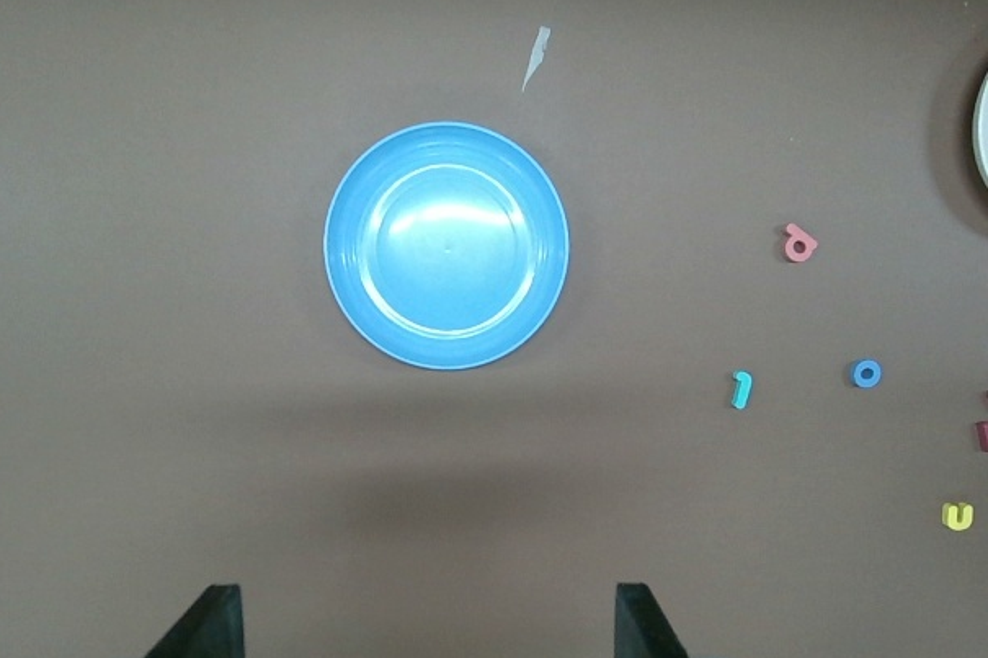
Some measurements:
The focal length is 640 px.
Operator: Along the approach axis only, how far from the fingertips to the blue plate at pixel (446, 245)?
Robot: 37.6 centimeters ahead.
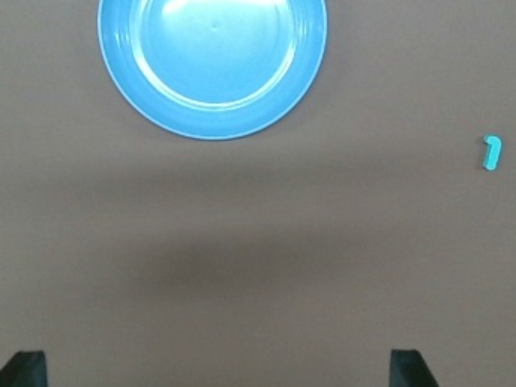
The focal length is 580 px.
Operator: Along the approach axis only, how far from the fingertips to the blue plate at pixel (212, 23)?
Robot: 36.9 centimeters ahead.
